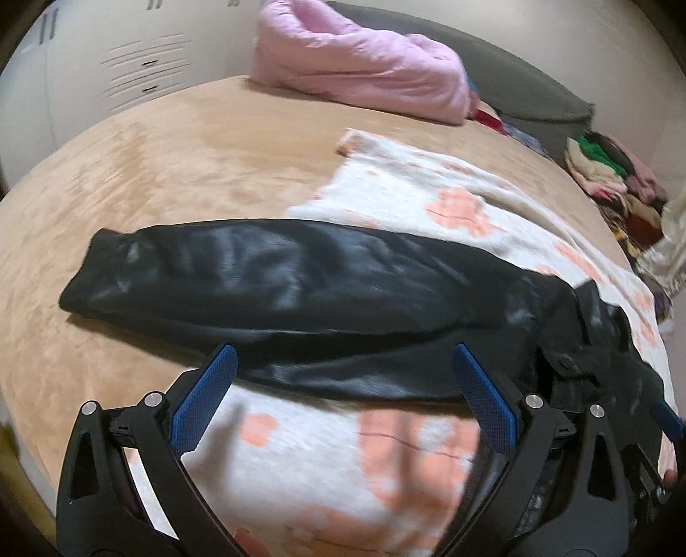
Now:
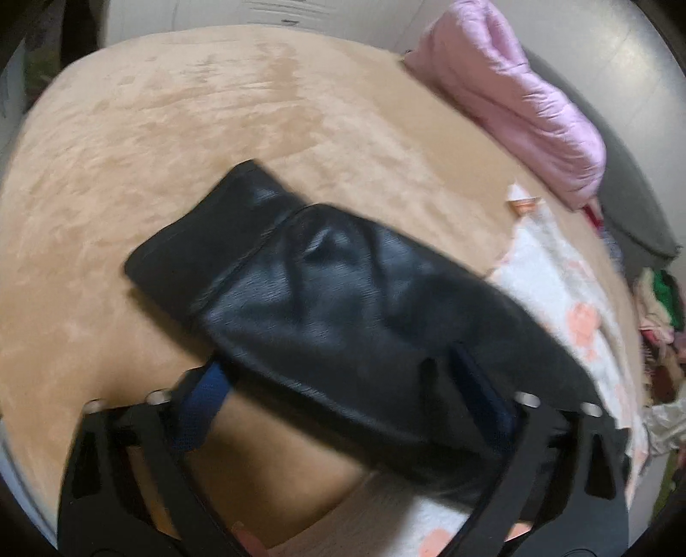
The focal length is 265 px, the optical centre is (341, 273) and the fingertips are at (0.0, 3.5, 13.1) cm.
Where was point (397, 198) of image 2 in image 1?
[205, 202]
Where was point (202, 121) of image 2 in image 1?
[85, 219]
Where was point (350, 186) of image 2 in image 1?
[171, 212]
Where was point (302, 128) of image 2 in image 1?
[142, 191]
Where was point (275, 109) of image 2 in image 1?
[124, 188]
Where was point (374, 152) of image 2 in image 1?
[193, 179]
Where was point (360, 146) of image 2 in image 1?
[182, 181]
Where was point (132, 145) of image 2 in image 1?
[52, 252]
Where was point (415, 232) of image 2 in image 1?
[216, 217]
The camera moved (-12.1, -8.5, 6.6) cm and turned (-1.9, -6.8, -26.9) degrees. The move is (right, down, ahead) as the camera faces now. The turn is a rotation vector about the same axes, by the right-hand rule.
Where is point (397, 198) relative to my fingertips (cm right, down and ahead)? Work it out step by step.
Match in image 1: (205, 202)
Lens distortion: too large to triangulate
Depth: about 22.3 cm
Right of the camera: about 4.9 cm
Down from the camera: about -6.6 cm
Offset = (right, down, depth) - fingertips = (4.9, -6.6, 22.3) - (0.0, 3.5, 13.1) = (4.9, -10.1, 9.2) cm
Between the fingers? no
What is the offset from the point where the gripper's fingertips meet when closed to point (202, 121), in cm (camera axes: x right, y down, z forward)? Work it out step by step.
Match in image 1: (85, 219)
Lens distortion: too large to triangulate
Depth: about 18.6 cm
Right of the camera: about -12.6 cm
Down from the camera: about -13.8 cm
Offset = (right, down, depth) - fingertips = (-12.6, -13.8, 18.6) - (0.0, 3.5, 13.1) = (-12.6, -17.3, 5.5) cm
Between the fingers? no
